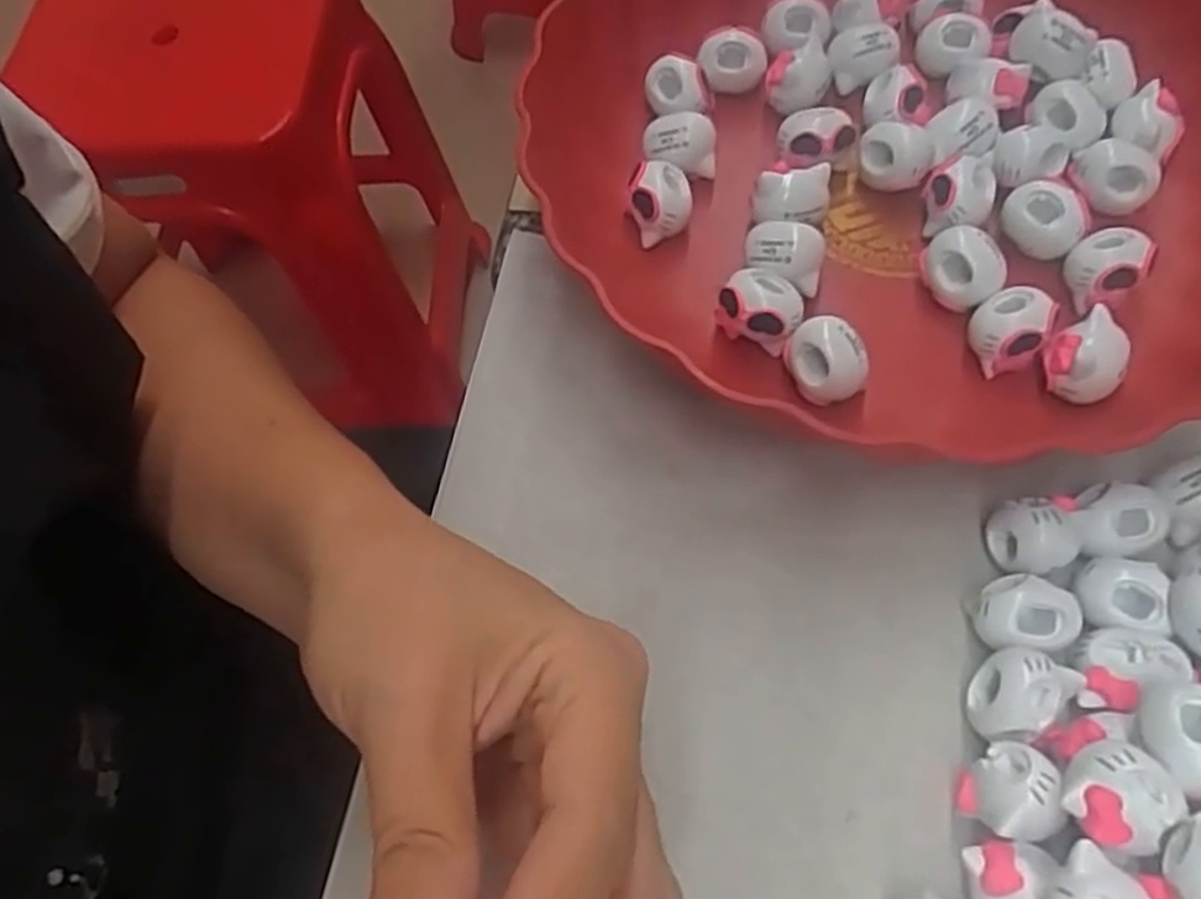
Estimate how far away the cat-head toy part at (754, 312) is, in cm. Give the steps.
Opposite edges: (719, 291), (798, 325)
Actual size ~ 2.7 cm
Size in the image = sqrt((798 - 719)**2 + (325 - 291)**2) = 86 px
Focal length ~ 870 px
Distance = focal length * actual size / size in the image = 870 * 2.7 / 86 = 27.3 cm
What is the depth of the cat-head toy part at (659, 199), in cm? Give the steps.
Opposite edges: (651, 160), (651, 249)
Actual size ~ 3.0 cm
Size in the image = 249 - 160 = 89 px
Distance = focal length * actual size / size in the image = 870 * 3.0 / 89 = 29.3 cm
